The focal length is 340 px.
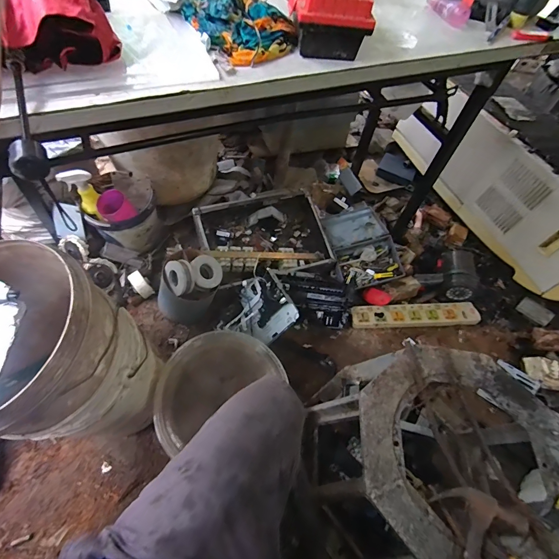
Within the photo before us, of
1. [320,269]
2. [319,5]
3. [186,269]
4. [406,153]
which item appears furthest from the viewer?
[406,153]

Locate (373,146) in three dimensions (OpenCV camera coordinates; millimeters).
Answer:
(411, -596, 1527)

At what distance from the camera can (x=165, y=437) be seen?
716mm

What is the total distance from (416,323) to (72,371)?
3.229 ft

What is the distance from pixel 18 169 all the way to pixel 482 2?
3.153 ft

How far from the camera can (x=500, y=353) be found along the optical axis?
1.120 m

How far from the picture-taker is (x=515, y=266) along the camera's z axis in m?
1.156

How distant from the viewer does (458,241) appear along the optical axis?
4.297 feet

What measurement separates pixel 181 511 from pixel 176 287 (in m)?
0.544

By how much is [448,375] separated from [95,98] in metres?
0.794

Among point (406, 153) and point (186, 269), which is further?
point (406, 153)

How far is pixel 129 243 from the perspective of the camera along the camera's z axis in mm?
1053

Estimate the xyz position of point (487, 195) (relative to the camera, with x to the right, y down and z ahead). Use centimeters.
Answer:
(70.8, -29.1, 121.1)

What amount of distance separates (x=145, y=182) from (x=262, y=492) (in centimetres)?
90.4

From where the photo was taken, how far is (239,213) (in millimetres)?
1215

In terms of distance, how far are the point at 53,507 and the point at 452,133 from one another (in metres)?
1.378

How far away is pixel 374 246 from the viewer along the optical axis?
1.201 meters

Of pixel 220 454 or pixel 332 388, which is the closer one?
pixel 220 454

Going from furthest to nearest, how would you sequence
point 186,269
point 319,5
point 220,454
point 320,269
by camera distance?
point 320,269 > point 186,269 > point 319,5 > point 220,454

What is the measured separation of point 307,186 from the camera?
1.367 m

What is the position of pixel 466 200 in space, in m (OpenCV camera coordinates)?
(0.675, -0.291, 1.279)

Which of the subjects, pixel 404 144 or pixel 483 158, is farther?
pixel 404 144

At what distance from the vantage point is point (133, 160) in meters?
1.014
